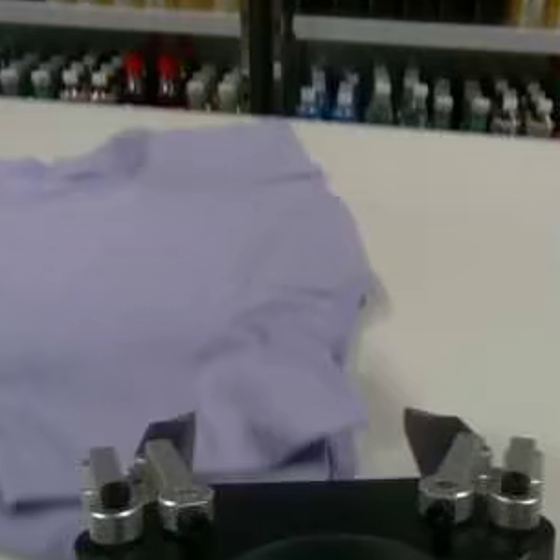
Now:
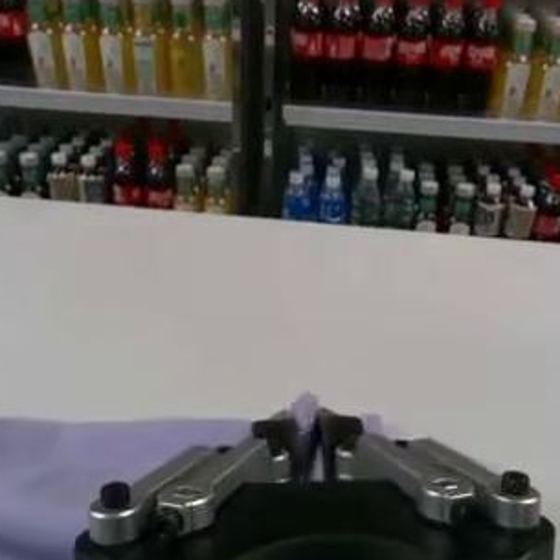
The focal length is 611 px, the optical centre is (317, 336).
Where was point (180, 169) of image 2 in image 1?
[191, 87]
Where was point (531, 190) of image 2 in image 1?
[549, 105]
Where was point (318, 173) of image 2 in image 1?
[330, 90]
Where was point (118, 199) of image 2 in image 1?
hidden
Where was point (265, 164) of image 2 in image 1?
[276, 84]
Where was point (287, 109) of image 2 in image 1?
[297, 21]
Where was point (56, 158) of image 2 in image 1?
[67, 77]
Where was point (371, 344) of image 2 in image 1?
[347, 226]
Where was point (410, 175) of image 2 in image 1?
[424, 90]
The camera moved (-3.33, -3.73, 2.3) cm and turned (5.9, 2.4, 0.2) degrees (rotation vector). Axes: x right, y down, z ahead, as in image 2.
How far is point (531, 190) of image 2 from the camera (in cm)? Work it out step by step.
Same point in image 1: (549, 105)
Lens distortion: small
With the camera's turn undone = (549, 105) rotated by (-5.9, -2.4, -0.2) degrees = (513, 176)
Disparity in x = 513 − 531 = -18 px
Pixels from centre = 513 − 317 = 196 px
Depth = (focal length × move right − pixels from centre × move ahead) ÷ disparity = (611 × (-3.33) − 196 × 2.3) ÷ (-18) = (-2034.63 − 450.8) ÷ (-18) = -2485.43 ÷ (-18) = 138.1 cm
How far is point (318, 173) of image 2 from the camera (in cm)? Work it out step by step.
Same point in image 1: (330, 90)
Lens distortion: small
With the camera's turn undone = (330, 90) rotated by (-5.9, -2.4, -0.2) degrees = (304, 160)
Disparity in x = 304 − 318 = -14 px
Pixels from centre = 304 − 317 = -13 px
Depth = (focal length × move right − pixels from centre × move ahead) ÷ disparity = (611 × (-3.33) − (-13) × 2.3) ÷ (-14) = (-2034.63 − (-29.9)) ÷ (-14) = -2004.73 ÷ (-14) = 143.2 cm
